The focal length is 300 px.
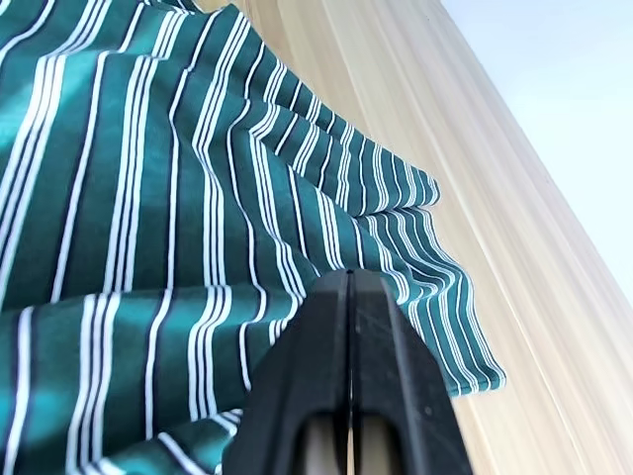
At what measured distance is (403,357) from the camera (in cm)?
6.1

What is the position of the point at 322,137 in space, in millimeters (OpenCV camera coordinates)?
(0, -96, 249)

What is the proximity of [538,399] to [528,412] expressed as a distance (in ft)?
0.10

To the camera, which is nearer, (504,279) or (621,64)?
(504,279)

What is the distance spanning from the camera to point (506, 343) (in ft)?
0.99

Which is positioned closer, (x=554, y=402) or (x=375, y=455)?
(x=375, y=455)

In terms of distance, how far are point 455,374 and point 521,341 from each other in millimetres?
140

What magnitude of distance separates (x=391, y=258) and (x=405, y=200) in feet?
0.26

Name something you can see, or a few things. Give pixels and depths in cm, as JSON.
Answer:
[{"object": "fabric there", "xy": [338, 242], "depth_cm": 20.5}]

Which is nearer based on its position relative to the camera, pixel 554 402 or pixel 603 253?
pixel 554 402

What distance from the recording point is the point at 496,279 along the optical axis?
345mm

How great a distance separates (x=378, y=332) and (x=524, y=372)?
315 millimetres

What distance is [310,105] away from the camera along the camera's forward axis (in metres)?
0.26

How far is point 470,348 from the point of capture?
0.26 metres

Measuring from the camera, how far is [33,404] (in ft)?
0.35

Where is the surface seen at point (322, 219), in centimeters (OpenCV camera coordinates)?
(0.0, -2.3, 20.6)

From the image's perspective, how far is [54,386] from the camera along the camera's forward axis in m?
0.11

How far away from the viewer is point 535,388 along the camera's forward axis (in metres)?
0.30
